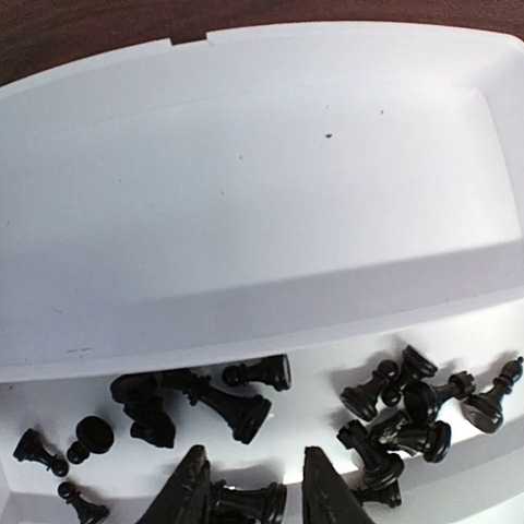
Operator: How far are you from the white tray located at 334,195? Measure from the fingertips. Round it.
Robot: 10 cm
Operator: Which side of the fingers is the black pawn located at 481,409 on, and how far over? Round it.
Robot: Right by 9 cm
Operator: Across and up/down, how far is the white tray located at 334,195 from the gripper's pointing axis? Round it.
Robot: Right by 3 cm, up by 6 cm
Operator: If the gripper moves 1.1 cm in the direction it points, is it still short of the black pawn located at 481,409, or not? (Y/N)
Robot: Y
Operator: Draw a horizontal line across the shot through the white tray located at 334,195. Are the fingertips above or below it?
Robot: Below
